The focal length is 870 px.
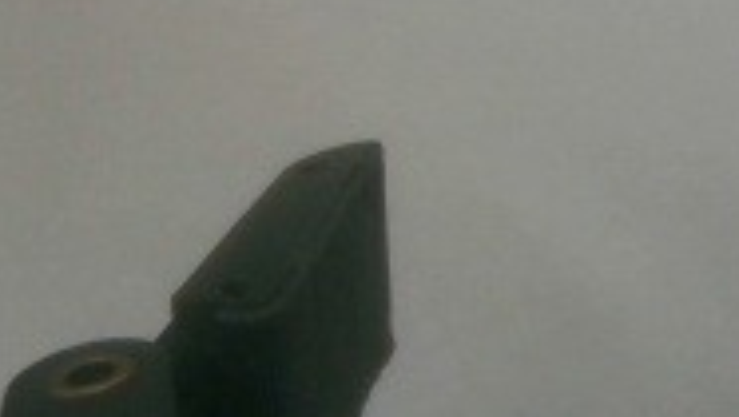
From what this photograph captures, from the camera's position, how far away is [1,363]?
19.2 cm

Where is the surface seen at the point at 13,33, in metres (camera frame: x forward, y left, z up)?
(0.246, 0.090, 0.046)

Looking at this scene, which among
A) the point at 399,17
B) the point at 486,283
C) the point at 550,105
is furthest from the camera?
the point at 399,17

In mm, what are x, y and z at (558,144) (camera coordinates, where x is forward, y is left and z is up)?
(203, -45, 15)

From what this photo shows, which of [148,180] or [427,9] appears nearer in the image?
[148,180]

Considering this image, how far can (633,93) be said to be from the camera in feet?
0.686

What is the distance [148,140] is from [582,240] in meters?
0.105

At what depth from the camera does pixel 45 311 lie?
19.7 centimetres

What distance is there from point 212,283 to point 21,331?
13.4 cm

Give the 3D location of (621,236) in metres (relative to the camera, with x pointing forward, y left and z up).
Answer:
(0.187, -0.056, -0.006)

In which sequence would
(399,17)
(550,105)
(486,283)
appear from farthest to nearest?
(399,17) → (550,105) → (486,283)

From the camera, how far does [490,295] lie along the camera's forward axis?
18.4 cm

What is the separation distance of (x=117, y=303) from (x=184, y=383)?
0.127 metres

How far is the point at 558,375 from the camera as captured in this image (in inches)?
6.75

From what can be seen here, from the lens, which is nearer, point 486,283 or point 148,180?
point 486,283

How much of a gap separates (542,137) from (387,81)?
4.3 cm

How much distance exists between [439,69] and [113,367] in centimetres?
16.0

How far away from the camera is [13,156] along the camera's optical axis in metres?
0.222

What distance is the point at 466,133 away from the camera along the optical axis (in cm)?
20.8

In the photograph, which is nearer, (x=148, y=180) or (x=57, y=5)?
(x=148, y=180)

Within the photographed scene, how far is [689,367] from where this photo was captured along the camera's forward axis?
0.168m

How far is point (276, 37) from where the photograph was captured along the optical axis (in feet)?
0.767
